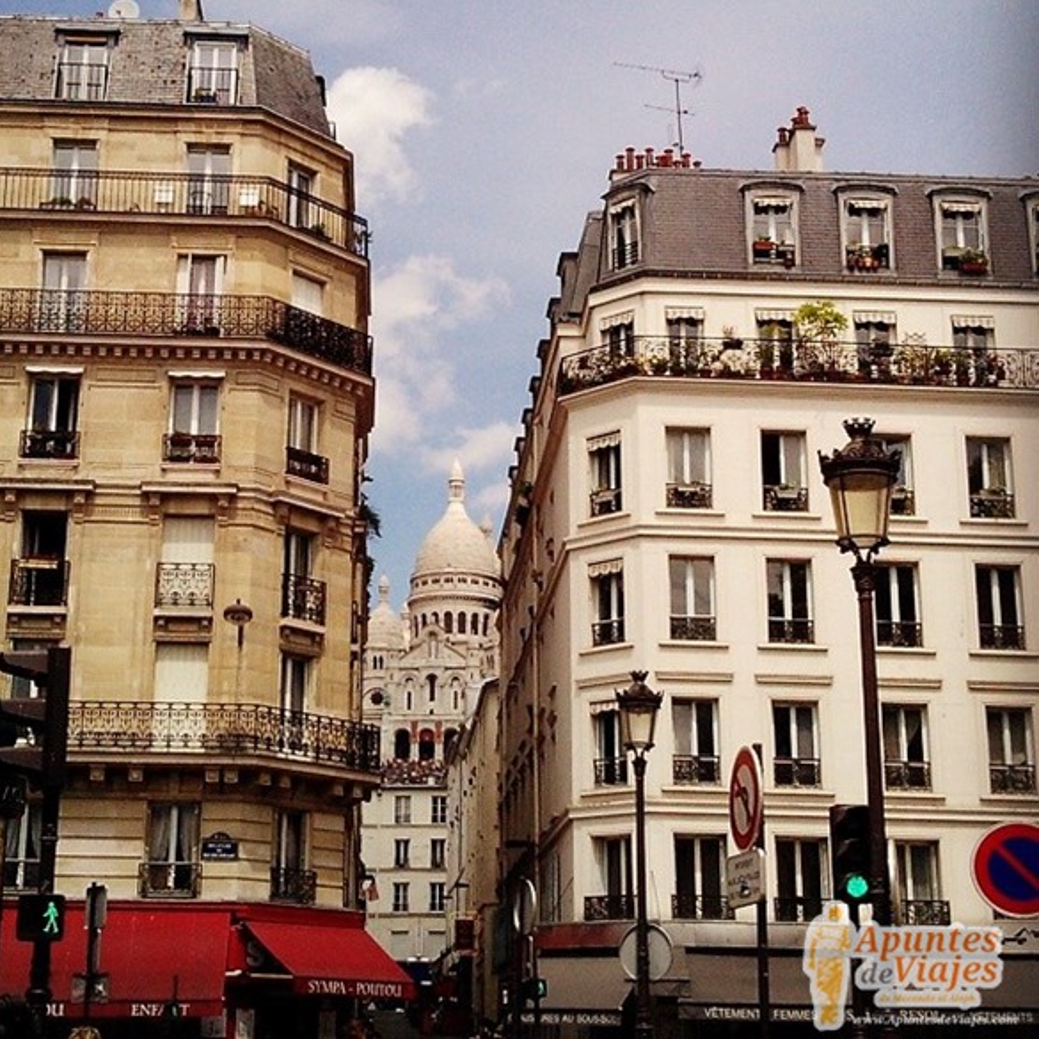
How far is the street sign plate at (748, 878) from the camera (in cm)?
1158.6
